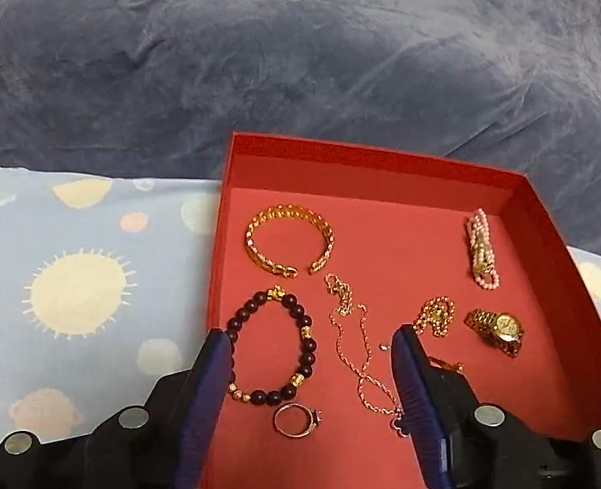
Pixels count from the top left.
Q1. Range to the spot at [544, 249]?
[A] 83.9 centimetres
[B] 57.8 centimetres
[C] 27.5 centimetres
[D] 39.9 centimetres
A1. [C] 27.5 centimetres

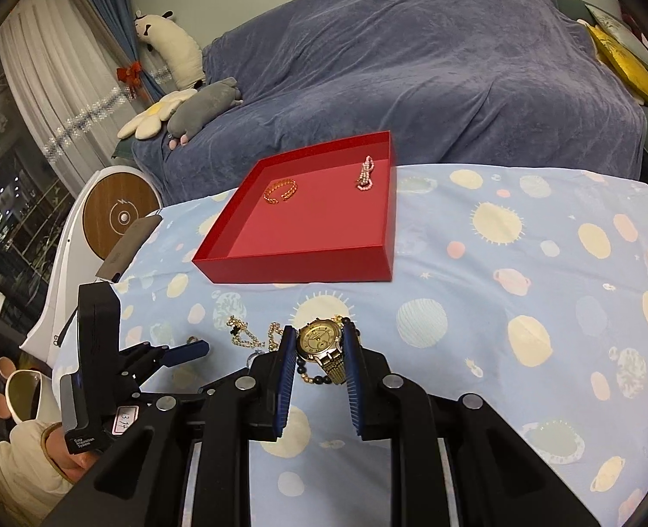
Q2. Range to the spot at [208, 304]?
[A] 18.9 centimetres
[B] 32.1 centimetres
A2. [B] 32.1 centimetres

